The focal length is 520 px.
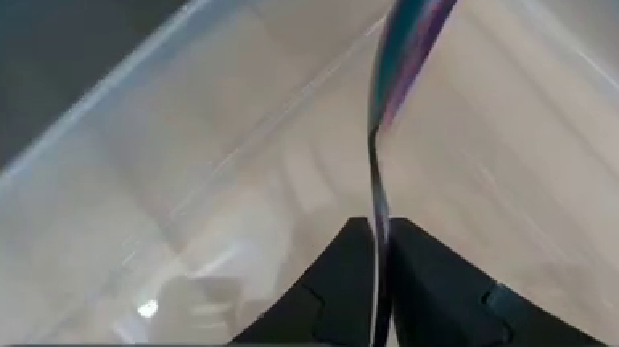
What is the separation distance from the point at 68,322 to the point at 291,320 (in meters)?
0.10

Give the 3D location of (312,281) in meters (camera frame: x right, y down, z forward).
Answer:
(0.001, 0.015, 0.075)

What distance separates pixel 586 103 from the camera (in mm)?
133

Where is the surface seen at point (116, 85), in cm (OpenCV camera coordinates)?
(-5.2, -2.4, 14.2)

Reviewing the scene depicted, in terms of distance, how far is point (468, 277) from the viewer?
0.08 meters

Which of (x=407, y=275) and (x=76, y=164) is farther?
(x=76, y=164)

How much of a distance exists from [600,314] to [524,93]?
59 millimetres

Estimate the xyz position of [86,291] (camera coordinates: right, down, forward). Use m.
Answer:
(-0.057, 0.030, 0.138)

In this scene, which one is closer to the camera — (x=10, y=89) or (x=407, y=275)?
(x=407, y=275)

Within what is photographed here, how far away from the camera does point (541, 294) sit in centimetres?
12.9

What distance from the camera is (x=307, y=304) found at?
6.8cm

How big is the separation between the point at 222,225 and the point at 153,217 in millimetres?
18

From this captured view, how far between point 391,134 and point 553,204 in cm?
4.6

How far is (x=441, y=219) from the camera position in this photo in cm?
13.2

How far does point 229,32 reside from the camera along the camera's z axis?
14.1 cm

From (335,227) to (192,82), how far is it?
0.179 feet

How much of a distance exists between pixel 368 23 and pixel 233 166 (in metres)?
0.05

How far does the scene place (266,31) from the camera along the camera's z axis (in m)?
0.14

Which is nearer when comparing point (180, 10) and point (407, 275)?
point (407, 275)

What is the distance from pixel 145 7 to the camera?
14.2 centimetres

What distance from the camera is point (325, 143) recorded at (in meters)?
0.14
